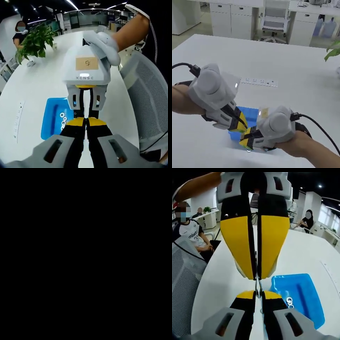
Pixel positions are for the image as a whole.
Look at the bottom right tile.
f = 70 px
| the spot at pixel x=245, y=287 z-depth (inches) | 8 |
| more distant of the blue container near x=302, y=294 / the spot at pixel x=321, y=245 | spot at pixel x=321, y=245 |
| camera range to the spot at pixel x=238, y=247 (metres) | 0.05 |
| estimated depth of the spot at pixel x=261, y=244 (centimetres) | 5 |
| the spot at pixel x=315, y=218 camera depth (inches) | 111 |
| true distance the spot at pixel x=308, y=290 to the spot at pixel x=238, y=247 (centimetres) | 22 |
